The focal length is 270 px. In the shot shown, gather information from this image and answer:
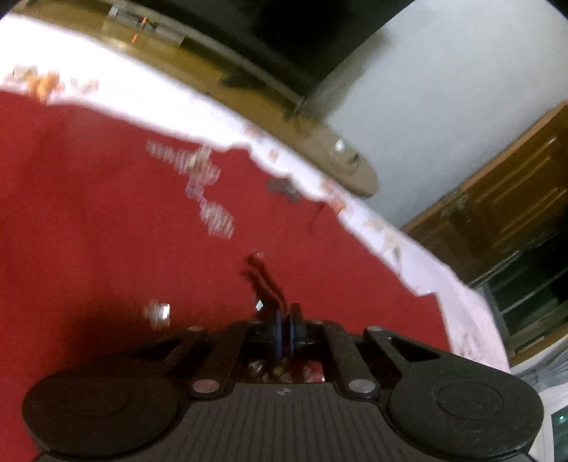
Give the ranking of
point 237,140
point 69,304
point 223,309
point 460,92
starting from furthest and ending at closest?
point 460,92
point 237,140
point 223,309
point 69,304

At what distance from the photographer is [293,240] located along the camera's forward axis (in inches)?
8.85

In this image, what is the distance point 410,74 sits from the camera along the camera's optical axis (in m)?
0.810

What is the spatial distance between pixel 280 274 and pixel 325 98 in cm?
81.1

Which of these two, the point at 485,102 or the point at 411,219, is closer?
the point at 485,102

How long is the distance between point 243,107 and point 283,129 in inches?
4.88

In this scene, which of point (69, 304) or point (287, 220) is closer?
point (69, 304)

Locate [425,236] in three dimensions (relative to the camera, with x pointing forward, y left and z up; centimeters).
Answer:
(131.1, -75.3, 5.7)

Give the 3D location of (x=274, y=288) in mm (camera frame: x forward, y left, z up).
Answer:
(174, 7, -27)

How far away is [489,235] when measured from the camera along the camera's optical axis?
1.295 metres

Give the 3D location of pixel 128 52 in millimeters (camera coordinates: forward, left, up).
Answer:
(395, 348, 428)

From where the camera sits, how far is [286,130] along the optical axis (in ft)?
2.145

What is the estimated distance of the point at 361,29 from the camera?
514mm

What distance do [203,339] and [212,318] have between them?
0.047 m

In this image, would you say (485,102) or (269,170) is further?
(485,102)

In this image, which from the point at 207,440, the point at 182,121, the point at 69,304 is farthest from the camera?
the point at 182,121

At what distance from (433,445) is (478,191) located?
1.452 meters

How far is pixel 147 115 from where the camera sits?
0.615ft

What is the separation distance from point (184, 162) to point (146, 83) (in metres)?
0.127

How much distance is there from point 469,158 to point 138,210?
4.772 ft

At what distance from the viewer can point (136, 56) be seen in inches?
15.95

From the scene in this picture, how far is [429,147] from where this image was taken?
105.8cm

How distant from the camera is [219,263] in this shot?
6.25 inches
